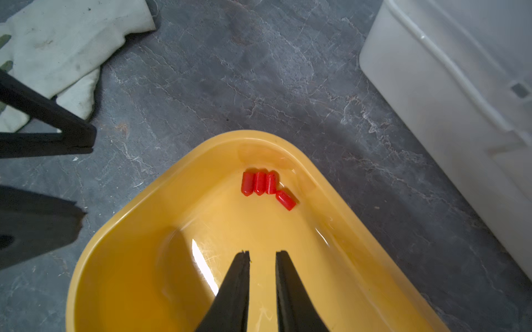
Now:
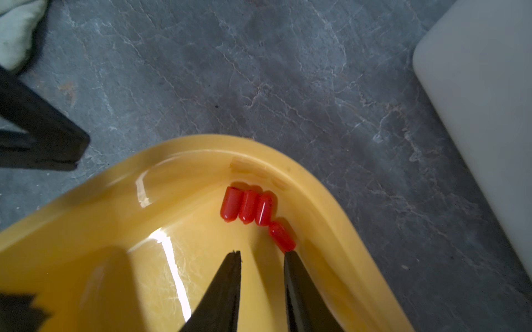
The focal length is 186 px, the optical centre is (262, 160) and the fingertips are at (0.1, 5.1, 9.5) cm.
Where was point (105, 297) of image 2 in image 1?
[170, 262]
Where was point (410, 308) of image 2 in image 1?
[385, 236]
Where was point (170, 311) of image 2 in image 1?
[216, 265]
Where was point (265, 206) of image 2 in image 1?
[270, 181]
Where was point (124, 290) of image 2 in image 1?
[182, 255]
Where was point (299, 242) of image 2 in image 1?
[298, 202]
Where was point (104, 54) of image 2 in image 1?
[144, 98]
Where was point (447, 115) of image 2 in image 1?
[388, 96]
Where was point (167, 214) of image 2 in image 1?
[204, 199]
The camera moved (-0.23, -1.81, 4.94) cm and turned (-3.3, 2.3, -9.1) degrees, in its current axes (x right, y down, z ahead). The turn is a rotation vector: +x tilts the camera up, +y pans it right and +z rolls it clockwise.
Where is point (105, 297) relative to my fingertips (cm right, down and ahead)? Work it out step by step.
In image 1: (170, 262)
Lens distortion: small
Without the rotation = (170, 262) rotated by (3.3, -2.3, 9.1) degrees = (149, 234)
Parallax in y = 234 - 297 = -63 px
Pixels from centre = 234 - 160 = 74 px
Depth = (focal length * move down - pixels from centre * move ahead) / parallax = (186 * (-1.81) - 74 * 4.94) / (-63) = (-336.66 - 365.56) / (-63) = -702.22 / (-63) = 11.1 cm
Right of the camera ≈ -9.3 cm
Down from the camera ≈ 7.6 cm
Offset = (right, down, depth) - fingertips = (-9.3, 7.6, 11.1) - (0.1, 5.1, 9.5) = (-9.4, 2.5, 1.6) cm
Between the fingers? no
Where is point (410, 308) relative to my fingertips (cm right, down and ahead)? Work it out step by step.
In image 1: (385, 236)
Lens distortion: small
Without the rotation = (385, 236) rotated by (3.3, -2.3, 9.1) degrees = (360, 239)
Parallax in y = 239 - 308 = -69 px
Pixels from centre = 239 - 160 = 79 px
Depth = (focal length * move down - pixels from centre * move ahead) / parallax = (186 * (-1.81) - 79 * 4.94) / (-69) = (-336.66 - 390.26) / (-69) = -726.92 / (-69) = 10.5 cm
Right of the camera ≈ 8.4 cm
Down from the camera ≈ 7.8 cm
Offset = (right, down, depth) - fingertips = (8.4, 7.8, 10.5) - (0.1, 5.1, 9.5) = (8.3, 2.7, 1.0) cm
Between the fingers? no
